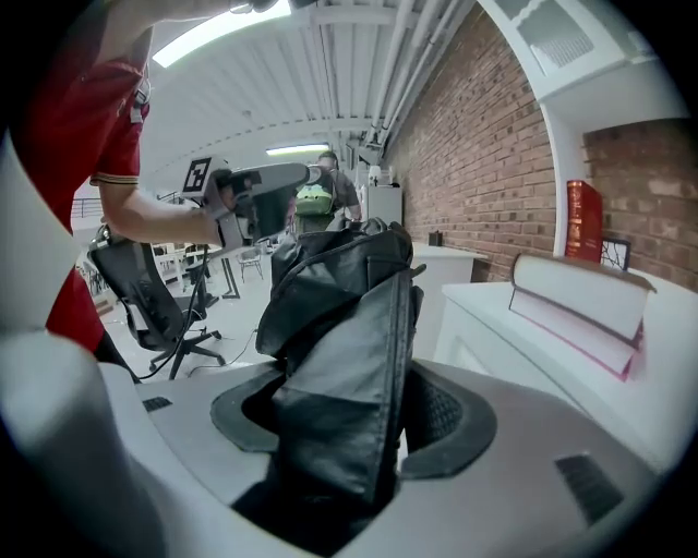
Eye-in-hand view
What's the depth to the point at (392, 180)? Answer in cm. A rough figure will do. Around 264cm
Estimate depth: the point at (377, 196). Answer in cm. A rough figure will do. Around 216cm
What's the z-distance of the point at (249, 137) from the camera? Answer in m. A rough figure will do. Around 2.29m
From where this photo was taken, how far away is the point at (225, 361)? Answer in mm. Around 957mm
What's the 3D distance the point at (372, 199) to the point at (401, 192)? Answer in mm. Around 453mm
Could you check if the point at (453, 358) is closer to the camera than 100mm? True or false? False
